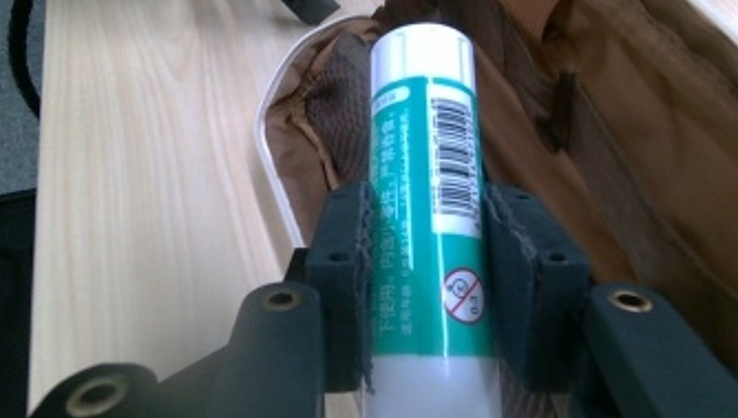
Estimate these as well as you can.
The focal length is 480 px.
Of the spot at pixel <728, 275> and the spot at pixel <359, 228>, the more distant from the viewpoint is the spot at pixel <728, 275>.
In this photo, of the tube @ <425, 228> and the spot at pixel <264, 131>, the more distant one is the spot at pixel <264, 131>.
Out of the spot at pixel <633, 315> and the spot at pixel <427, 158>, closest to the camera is the spot at pixel <633, 315>.
